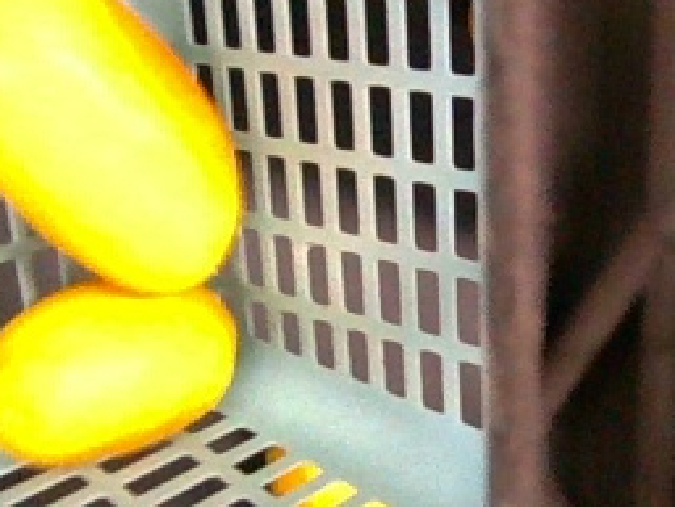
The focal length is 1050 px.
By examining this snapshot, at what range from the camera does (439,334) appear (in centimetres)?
29.1

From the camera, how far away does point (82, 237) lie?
11.41 inches

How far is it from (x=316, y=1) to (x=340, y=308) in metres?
0.091

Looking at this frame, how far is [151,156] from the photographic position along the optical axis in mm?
286

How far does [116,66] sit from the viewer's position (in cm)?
27.8

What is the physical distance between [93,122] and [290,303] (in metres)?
0.090

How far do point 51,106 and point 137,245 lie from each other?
0.046 metres

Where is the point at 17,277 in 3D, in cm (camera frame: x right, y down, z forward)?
(-9.4, 0.7, 33.3)

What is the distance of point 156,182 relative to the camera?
0.289 m

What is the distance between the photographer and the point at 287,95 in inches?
12.17

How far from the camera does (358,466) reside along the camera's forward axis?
1.031 ft

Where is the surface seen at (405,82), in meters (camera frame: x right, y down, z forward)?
(0.018, -0.045, 0.274)

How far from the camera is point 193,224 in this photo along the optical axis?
299mm

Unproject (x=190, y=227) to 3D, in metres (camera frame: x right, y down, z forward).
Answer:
(-0.039, -0.007, 0.299)

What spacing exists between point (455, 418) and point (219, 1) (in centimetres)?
13.9

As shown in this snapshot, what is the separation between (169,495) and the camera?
0.312 m

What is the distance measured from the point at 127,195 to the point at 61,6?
5.0 cm

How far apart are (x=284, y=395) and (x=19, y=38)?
0.452ft
